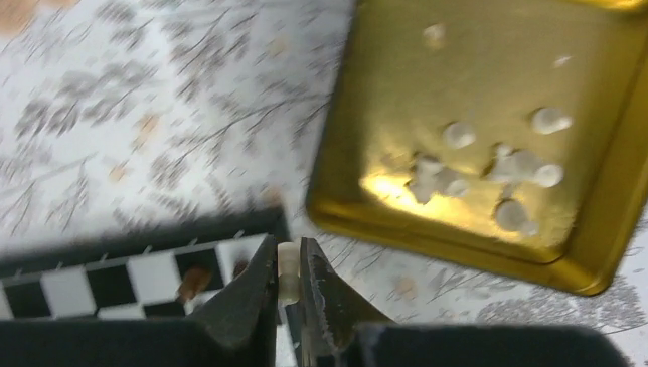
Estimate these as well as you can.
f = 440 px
The z-distance from the camera to pixel (225, 181) is two hundred eighty-five millimetres.
Of pixel (619, 217) and pixel (507, 257), the camera is closer to pixel (619, 217).
The depth of pixel (77, 24) is two hundred sixty-seven millimetres.
Pixel (298, 48) lies at roughly two hundred sixty-nine millimetres from the camera.
Between pixel (225, 181) and pixel (619, 217), the distance is two hundred twenty-eight millimetres.
Measured from the camera, pixel (479, 222) is two hundred eighty-five millimetres away.
Pixel (565, 126) lies at roughly two hundred seventy-three millimetres from the camera.
The 3D distance between pixel (507, 257) and pixel (565, 126) comes to eighty-seven millimetres.
